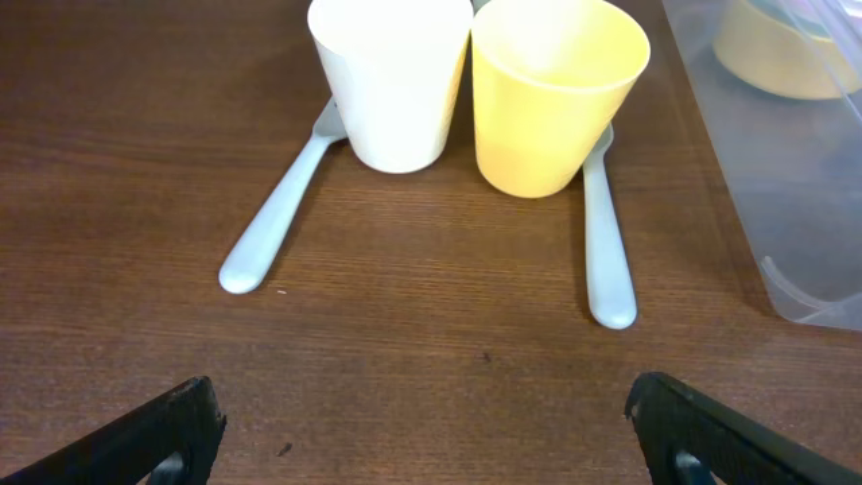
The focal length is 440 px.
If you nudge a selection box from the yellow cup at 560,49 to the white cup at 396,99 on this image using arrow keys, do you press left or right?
Left
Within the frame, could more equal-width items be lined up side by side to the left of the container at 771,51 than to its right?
Yes
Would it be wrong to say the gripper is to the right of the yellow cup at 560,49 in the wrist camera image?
Yes
